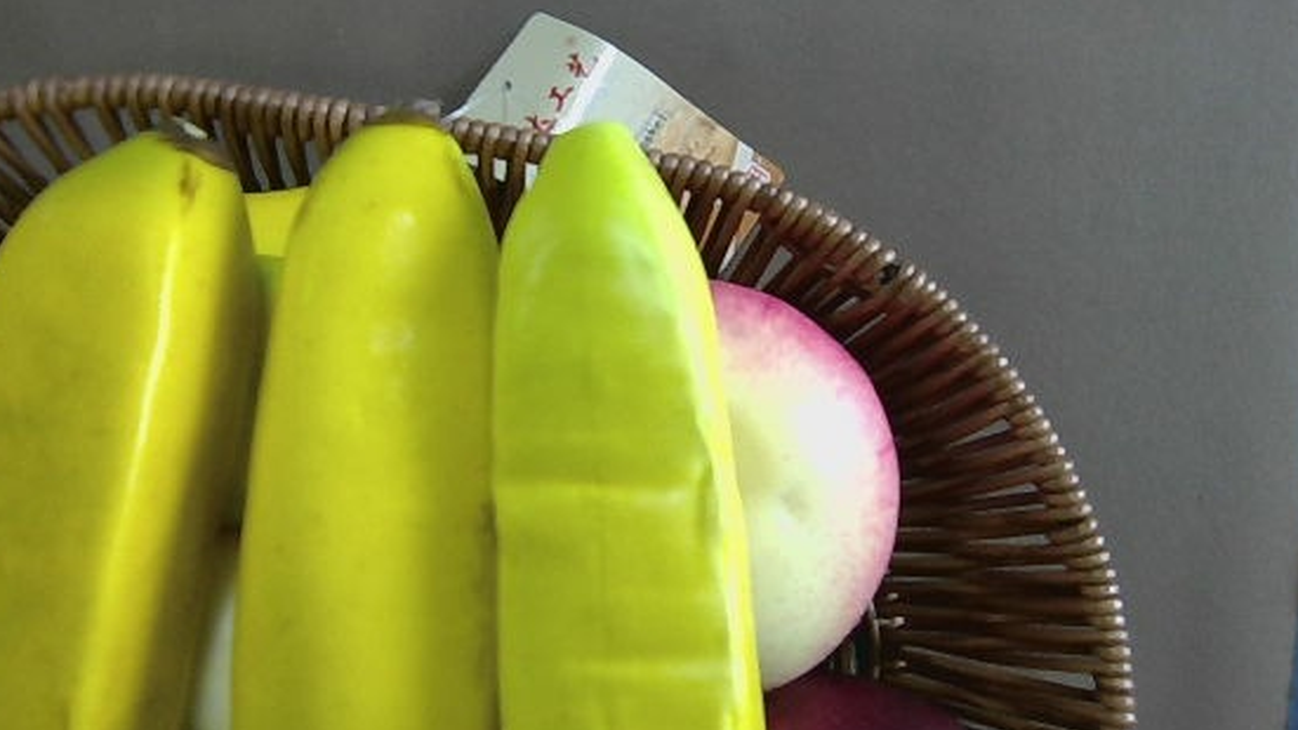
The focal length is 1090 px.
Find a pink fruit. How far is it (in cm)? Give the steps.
Pixel: (813, 439)
Endpoints: (797, 309), (839, 641)
Size in the image = √((839 − 797)² + (641 − 309)²) = 335 px
True size ≈ 6.0 cm
Distance from the camera = focal length × true size / size in the image = 1090 × 6.0 / 335 = 19.5 cm
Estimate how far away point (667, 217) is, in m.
0.158
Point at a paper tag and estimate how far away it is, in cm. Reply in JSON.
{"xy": [561, 78], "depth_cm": 25.7}
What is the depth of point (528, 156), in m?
0.219
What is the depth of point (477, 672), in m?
0.153
